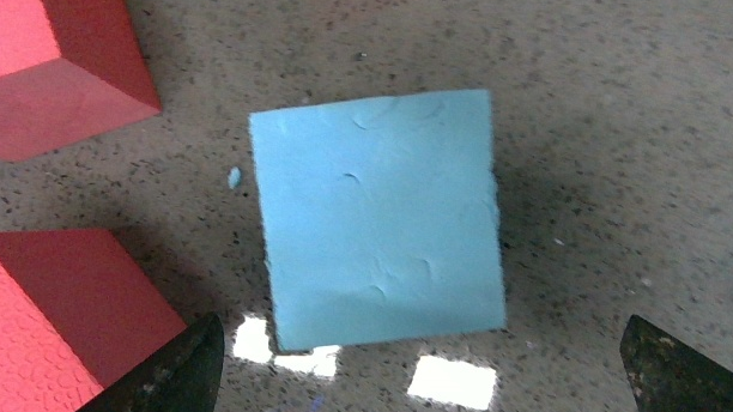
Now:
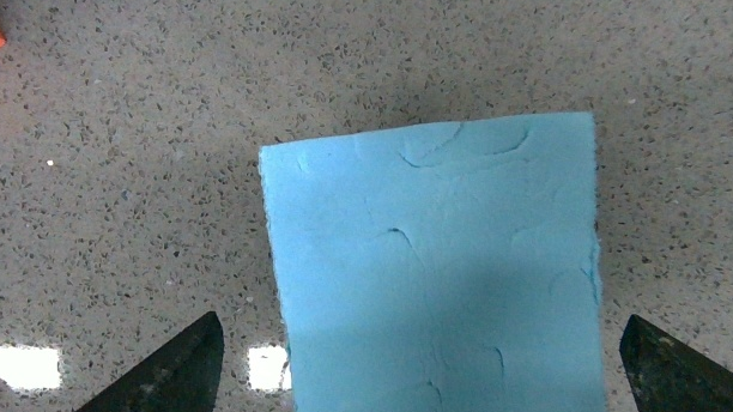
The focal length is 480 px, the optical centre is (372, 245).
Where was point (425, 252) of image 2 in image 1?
moved
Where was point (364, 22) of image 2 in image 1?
out of view
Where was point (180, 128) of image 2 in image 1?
[621, 71]
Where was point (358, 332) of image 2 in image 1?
moved
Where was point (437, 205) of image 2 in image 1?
moved
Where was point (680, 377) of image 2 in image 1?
on the gripper
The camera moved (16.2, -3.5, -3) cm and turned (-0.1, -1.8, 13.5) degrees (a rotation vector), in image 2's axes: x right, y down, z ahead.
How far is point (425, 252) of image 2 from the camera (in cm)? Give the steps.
Match in image 1: it moved, so can't triangulate
Depth ≈ 8.3 cm
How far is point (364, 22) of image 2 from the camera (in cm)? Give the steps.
Match in image 1: out of view, so can't triangulate
Depth ≈ 20.3 cm
